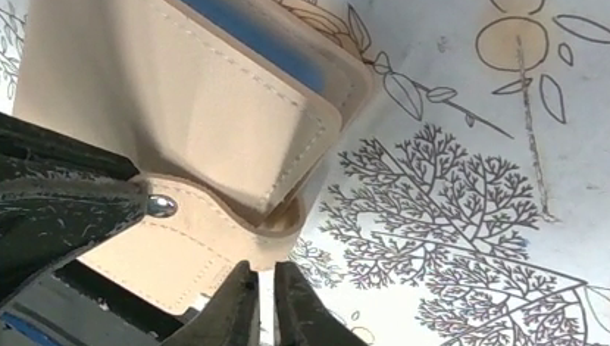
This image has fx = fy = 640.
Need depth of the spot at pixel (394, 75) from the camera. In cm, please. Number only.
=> 13.3
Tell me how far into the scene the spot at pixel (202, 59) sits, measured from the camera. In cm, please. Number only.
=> 12.9
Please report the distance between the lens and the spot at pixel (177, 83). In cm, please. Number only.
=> 13.5
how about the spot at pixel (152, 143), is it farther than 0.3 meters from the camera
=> no
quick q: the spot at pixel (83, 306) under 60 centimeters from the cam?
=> yes
